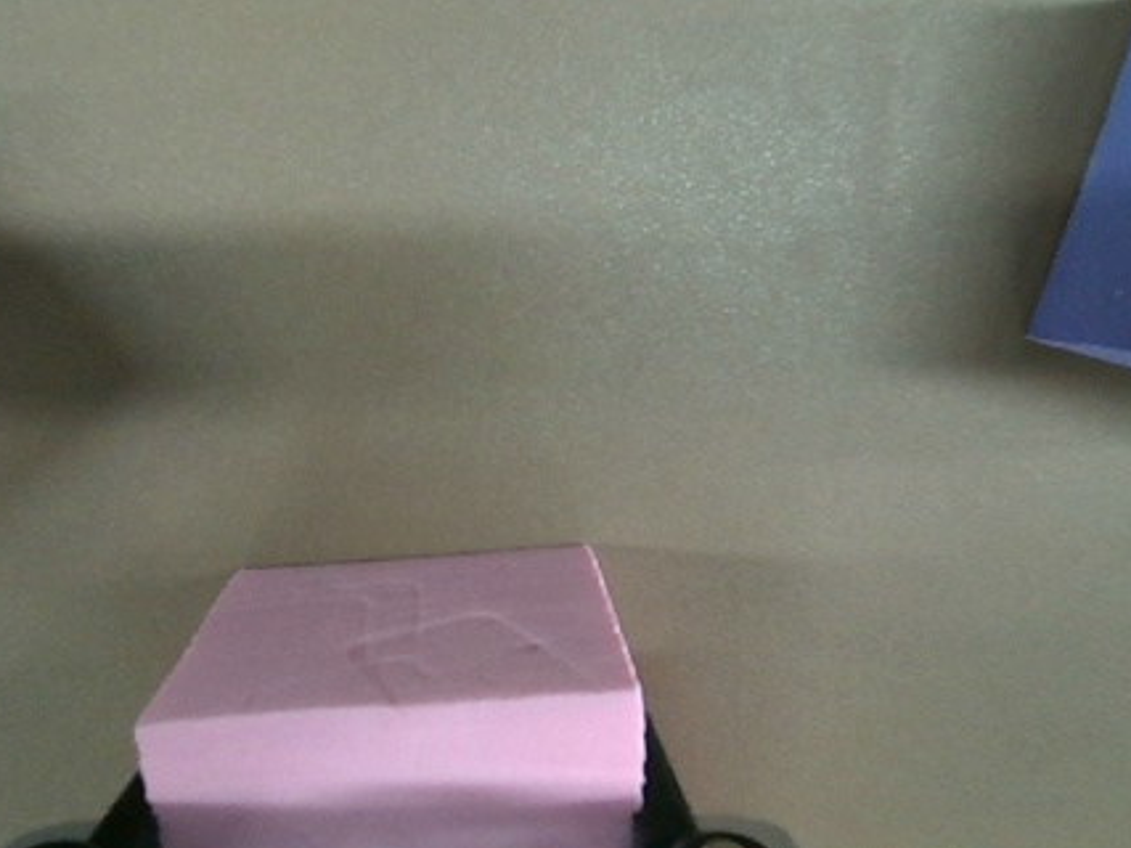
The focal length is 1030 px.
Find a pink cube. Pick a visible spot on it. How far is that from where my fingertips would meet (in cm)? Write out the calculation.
Where the fingertips would meet: at (412, 756), depth ≈ 16.4 cm
Pink cube: at (395, 751), depth ≈ 12.2 cm
Forward = object depth - fingertip depth = 12.2 - 16.4 = -4.2 cm
Right of the fingertips ≈ 0.1 cm
Down from the fingertips ≈ -1.6 cm
Distance = √(forward² + right² + down²) = √((-4.2)² + 0.1² + (-1.6)²) = 4.5 cm
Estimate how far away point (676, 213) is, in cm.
17.0
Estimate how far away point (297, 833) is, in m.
0.123
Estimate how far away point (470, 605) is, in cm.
15.3
